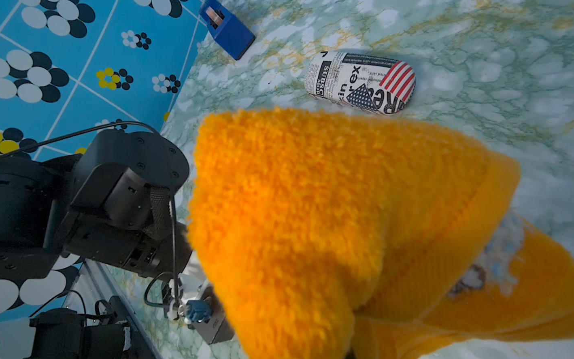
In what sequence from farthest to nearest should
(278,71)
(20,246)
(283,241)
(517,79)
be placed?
(278,71) → (517,79) → (20,246) → (283,241)

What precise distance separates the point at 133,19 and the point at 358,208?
30.48 inches

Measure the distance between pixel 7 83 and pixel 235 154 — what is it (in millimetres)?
717

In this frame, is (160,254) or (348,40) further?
(348,40)

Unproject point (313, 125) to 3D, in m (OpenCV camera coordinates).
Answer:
(0.006, -0.011, 0.060)

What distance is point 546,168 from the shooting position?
0.225 metres

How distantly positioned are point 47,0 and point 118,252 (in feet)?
1.881

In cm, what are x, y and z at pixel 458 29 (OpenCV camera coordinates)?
(20.1, -16.4, 30.4)

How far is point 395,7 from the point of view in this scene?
1.205 ft

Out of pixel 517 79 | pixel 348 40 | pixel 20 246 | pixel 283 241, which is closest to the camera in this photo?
pixel 283 241

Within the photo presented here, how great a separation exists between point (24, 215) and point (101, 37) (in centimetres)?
55.7

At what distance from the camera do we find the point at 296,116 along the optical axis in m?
0.062

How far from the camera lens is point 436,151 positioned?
61 mm

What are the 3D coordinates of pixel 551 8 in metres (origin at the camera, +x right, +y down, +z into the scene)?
(0.266, -0.161, 0.256)

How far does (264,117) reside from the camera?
6.2cm

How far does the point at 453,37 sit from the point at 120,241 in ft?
1.327

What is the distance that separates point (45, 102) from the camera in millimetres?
569

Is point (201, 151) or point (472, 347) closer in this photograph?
point (201, 151)

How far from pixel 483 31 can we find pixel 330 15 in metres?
0.234

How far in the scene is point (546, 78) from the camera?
0.242 m

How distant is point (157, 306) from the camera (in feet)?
1.521

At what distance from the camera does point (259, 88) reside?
487 mm
